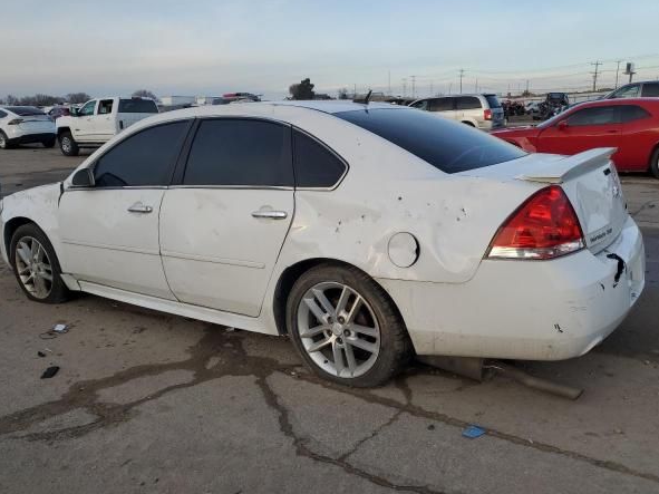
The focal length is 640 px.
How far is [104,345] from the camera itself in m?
4.38

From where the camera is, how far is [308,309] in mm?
3590

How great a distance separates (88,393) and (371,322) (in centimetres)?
168

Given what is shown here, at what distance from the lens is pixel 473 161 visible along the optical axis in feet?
11.6

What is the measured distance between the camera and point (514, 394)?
3431 millimetres

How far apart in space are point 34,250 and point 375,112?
309cm

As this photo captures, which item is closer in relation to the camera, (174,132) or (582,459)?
(582,459)

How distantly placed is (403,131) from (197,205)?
132 cm

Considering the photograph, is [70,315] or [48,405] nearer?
[48,405]

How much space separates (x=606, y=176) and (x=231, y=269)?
2.18 metres

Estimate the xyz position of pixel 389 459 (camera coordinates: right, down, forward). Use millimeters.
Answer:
(268, 950, 2861)

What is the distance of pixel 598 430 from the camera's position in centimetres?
303

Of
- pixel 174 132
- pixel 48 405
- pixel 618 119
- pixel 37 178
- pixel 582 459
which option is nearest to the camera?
pixel 582 459

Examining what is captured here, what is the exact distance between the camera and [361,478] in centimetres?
273

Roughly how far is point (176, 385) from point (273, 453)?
100 centimetres

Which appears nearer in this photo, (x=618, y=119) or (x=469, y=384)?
(x=469, y=384)

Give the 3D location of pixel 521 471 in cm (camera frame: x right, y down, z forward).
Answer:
(81, 95, 272)

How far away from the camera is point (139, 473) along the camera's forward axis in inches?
112

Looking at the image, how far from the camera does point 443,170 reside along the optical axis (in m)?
3.27

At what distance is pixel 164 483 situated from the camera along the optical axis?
2.76m

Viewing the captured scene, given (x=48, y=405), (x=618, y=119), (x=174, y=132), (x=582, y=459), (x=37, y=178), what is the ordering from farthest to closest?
(x=37, y=178) > (x=618, y=119) > (x=174, y=132) > (x=48, y=405) > (x=582, y=459)

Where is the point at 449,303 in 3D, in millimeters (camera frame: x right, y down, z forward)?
(578, 273, 3084)

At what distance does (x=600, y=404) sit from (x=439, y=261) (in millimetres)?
1154
